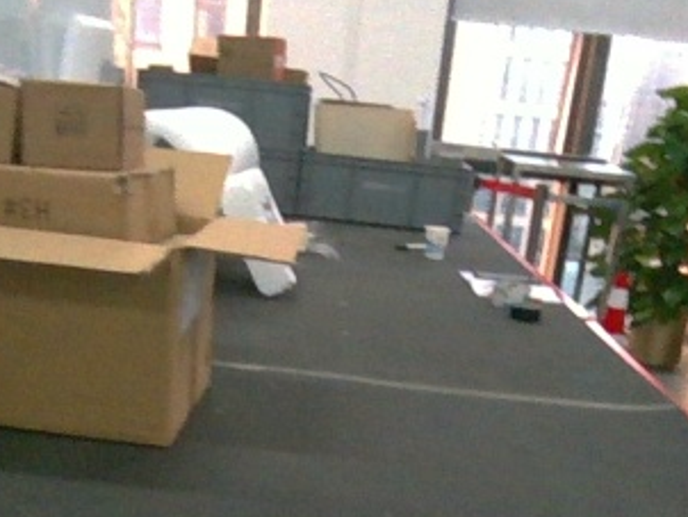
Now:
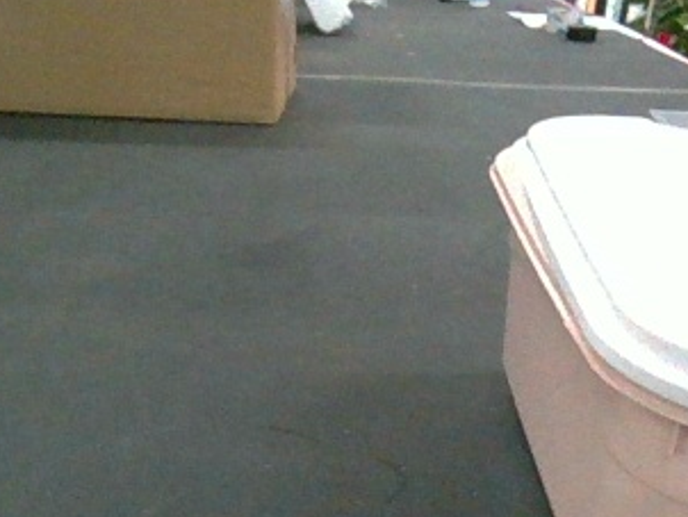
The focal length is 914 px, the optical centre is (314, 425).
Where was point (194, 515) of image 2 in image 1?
out of view
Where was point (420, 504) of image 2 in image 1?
out of view
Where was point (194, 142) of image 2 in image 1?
[69, 474]
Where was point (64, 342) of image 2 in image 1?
out of view
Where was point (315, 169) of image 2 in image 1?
out of view
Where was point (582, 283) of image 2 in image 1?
out of view
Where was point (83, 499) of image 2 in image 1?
out of view
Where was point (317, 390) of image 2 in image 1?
out of view
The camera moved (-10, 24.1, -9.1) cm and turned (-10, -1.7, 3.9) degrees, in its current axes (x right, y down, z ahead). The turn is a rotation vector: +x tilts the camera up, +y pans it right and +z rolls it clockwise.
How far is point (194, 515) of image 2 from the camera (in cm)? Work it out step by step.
In image 1: out of view, so can't triangulate
Estimated depth: about 47.2 cm
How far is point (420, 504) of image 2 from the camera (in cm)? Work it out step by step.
In image 1: out of view, so can't triangulate
Estimated depth: about 48.3 cm
